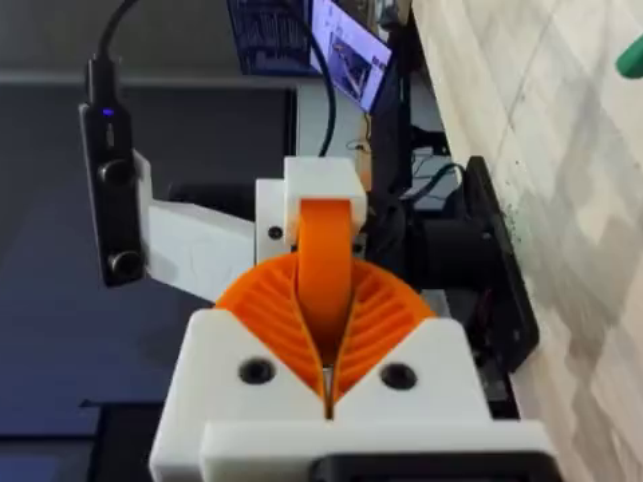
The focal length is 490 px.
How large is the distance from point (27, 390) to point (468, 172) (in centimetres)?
246.0

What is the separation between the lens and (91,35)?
3299mm

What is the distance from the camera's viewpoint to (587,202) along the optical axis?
30.1 cm

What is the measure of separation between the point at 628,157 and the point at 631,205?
26 mm

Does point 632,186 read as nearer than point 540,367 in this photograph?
Yes

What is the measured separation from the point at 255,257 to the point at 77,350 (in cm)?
246.5

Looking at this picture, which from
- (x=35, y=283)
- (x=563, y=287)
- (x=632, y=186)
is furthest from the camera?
(x=35, y=283)

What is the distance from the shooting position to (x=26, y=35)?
10.809 feet

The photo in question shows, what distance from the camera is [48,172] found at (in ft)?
9.987

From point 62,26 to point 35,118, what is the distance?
64.6 centimetres

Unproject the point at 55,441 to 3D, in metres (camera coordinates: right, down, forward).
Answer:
(-1.170, 0.883, 2.157)

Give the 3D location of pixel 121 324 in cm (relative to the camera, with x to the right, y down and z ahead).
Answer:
(-102.3, 42.8, 250.1)

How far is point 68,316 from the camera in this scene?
98.47 inches

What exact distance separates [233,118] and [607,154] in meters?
3.350

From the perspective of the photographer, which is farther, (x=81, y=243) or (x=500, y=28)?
(x=81, y=243)

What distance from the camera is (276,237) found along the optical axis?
279 millimetres

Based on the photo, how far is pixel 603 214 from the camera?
11.19 inches

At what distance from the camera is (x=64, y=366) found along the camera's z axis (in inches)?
92.57

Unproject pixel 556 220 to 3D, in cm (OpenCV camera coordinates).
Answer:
(16.2, -1.4, 33.8)

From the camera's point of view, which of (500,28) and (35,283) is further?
(35,283)

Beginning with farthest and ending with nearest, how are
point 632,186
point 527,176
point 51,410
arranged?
point 51,410, point 527,176, point 632,186

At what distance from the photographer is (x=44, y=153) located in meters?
3.128

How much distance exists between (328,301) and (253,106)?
140.00 inches
